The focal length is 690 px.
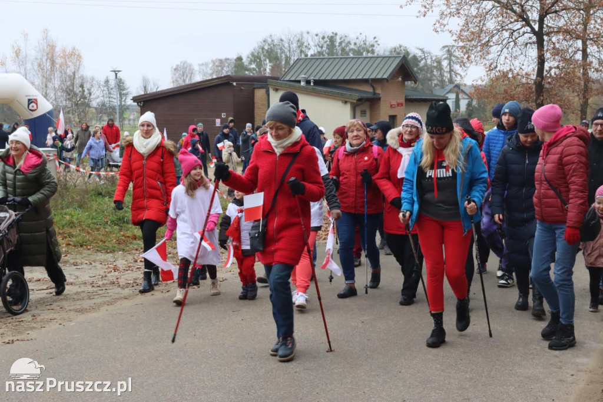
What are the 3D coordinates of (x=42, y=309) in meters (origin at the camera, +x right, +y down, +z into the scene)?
(-2.89, 1.21, 7.74)

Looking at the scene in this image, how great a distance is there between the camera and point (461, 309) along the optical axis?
6387 millimetres

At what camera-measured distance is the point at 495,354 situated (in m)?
5.80

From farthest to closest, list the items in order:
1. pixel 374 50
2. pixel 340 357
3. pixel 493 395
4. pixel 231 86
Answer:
pixel 374 50, pixel 231 86, pixel 340 357, pixel 493 395

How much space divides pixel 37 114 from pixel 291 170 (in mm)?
26662

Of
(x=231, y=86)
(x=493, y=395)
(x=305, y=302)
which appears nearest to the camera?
(x=493, y=395)

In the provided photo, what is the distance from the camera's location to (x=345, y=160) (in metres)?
8.34

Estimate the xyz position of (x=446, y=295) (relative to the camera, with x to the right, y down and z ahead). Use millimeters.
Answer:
(1717, 1116, 8219)

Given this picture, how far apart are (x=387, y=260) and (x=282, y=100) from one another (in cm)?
420

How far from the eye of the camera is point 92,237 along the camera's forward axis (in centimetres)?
1250

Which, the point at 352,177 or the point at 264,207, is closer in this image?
the point at 264,207

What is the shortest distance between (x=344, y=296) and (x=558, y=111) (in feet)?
10.6

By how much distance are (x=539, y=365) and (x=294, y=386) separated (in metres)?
2.00

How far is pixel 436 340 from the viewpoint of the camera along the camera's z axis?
19.8ft

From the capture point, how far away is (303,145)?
5855 mm

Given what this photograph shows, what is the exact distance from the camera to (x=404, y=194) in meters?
6.16

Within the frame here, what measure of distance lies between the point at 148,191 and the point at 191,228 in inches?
35.0

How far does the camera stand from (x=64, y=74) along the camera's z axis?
62938 mm

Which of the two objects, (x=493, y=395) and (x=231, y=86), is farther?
(x=231, y=86)

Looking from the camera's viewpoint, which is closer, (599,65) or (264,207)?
(264,207)

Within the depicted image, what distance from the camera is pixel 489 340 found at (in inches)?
244

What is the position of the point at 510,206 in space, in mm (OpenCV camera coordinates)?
(2186, 59, 7246)

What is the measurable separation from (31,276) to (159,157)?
298 cm
